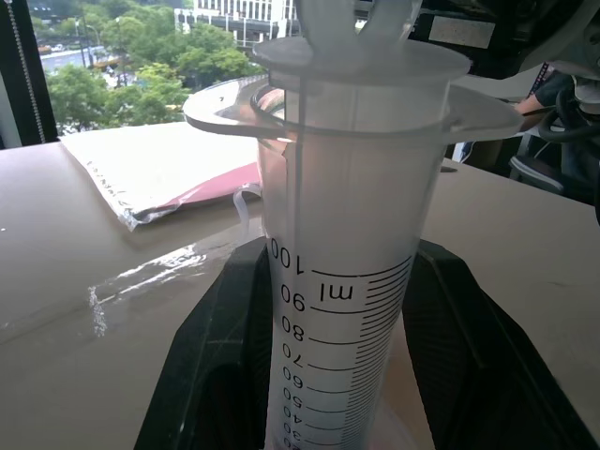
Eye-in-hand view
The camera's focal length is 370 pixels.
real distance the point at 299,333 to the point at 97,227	352 mm
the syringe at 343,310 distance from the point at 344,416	35 mm
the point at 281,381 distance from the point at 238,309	38 mm
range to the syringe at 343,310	75 mm
